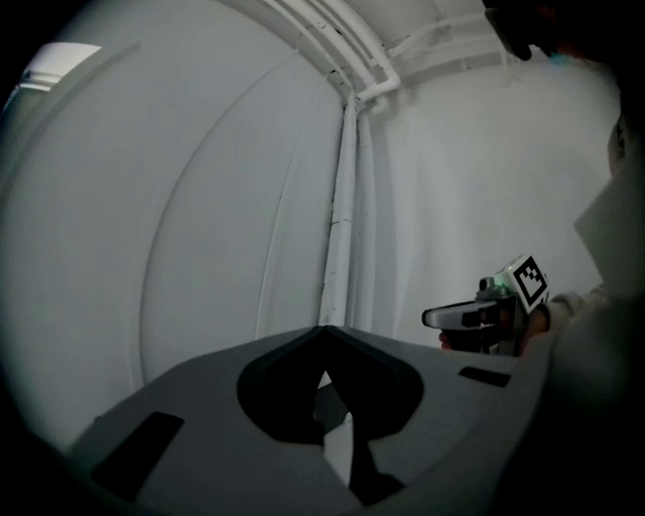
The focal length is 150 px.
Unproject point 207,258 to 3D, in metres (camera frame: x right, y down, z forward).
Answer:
(-0.261, 0.005, 0.297)

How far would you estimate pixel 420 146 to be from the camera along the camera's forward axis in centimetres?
87.3

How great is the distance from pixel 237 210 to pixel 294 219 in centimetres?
18.7

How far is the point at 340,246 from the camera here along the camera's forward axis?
530mm

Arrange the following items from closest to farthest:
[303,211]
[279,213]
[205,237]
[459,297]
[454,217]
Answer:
[205,237] → [279,213] → [303,211] → [459,297] → [454,217]

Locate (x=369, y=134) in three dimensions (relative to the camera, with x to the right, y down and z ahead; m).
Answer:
(0.352, -0.916, 0.939)

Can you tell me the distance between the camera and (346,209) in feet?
1.83

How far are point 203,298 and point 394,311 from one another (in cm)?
85.6

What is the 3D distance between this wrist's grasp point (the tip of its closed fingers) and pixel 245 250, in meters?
0.34

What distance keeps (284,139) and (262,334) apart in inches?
25.48

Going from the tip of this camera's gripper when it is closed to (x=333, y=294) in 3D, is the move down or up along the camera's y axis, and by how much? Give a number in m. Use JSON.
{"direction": "down", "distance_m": 0.078}

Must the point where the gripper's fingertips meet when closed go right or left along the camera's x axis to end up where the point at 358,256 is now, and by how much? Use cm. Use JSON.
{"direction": "right", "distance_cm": 16.4}

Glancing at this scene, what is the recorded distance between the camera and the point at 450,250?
26.35 inches

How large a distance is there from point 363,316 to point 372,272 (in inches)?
8.09

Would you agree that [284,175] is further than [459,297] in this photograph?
No

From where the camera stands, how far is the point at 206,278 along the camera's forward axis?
29.2cm

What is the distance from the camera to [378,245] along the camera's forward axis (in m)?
0.93

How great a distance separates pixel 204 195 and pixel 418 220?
999 millimetres

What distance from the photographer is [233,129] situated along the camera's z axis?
12.95 inches

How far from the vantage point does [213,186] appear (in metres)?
0.31

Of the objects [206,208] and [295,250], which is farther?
[295,250]

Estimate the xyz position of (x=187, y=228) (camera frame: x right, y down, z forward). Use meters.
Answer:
(-0.294, -0.061, 0.267)

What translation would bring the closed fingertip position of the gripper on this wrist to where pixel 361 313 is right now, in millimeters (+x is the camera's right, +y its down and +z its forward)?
(163, 202, 526)

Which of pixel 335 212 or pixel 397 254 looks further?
pixel 397 254

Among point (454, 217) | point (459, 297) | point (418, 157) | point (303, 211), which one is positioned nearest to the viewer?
point (303, 211)

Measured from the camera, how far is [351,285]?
70.1cm

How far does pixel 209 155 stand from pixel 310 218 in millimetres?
369
